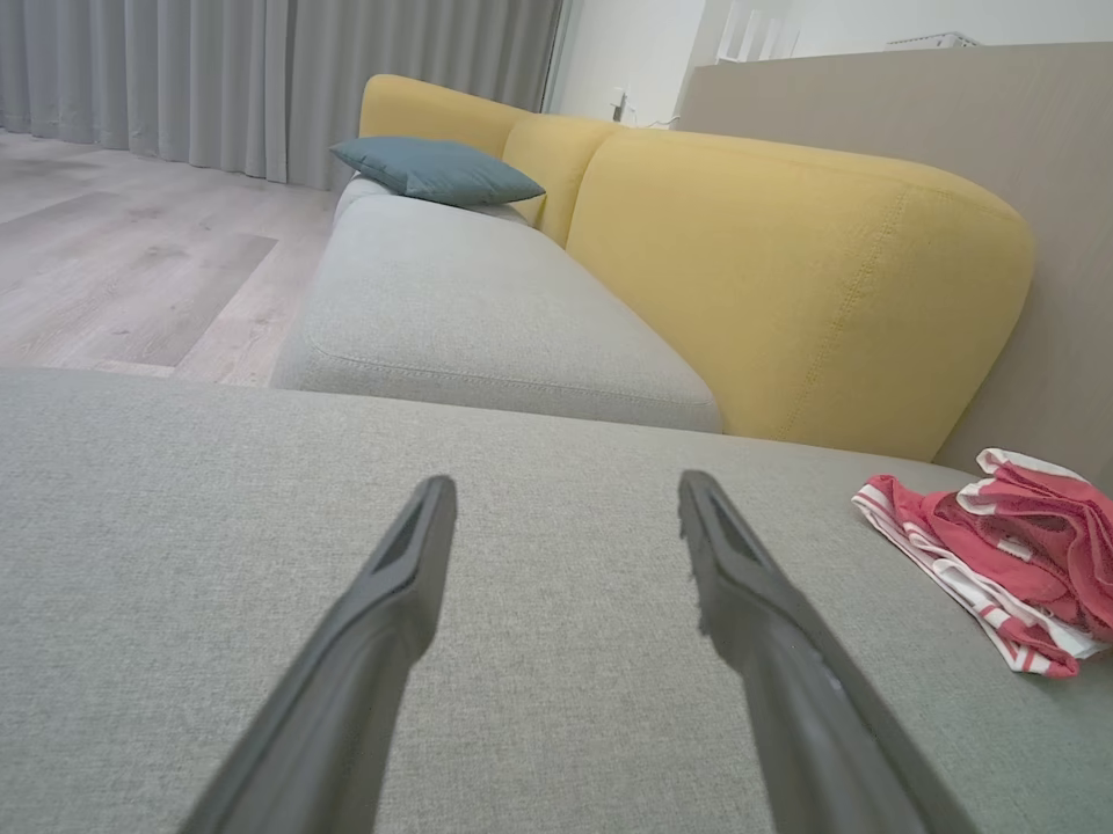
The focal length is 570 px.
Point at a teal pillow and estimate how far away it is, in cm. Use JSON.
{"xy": [443, 172], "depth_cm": 161.0}
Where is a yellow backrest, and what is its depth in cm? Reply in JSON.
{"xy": [824, 268], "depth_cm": 69.1}
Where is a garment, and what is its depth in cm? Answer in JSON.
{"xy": [1031, 531], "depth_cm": 37.4}
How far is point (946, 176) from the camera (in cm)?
69.1
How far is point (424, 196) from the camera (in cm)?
155.8
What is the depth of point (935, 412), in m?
0.778
